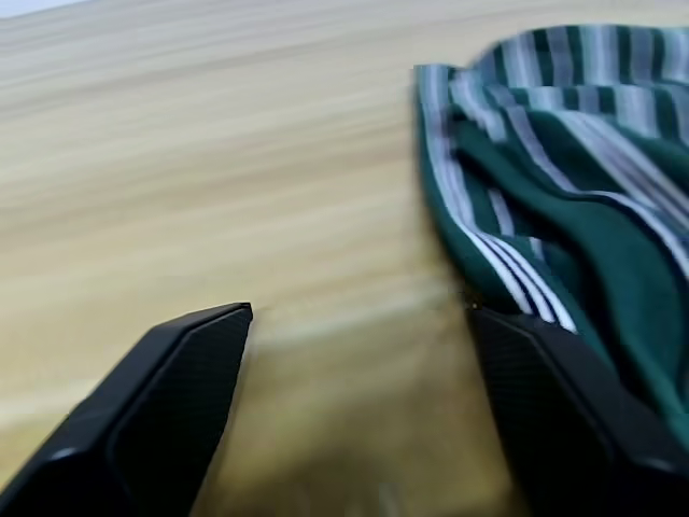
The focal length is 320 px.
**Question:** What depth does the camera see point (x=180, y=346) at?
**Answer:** Roughly 6.6 cm

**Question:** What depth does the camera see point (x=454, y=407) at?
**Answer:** Roughly 9.0 cm

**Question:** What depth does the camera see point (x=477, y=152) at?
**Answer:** Roughly 12.3 cm

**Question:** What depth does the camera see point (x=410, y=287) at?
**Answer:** Roughly 11.1 cm

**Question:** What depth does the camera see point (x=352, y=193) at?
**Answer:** Roughly 13.8 cm

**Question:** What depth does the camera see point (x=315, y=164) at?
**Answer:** Roughly 15.0 cm

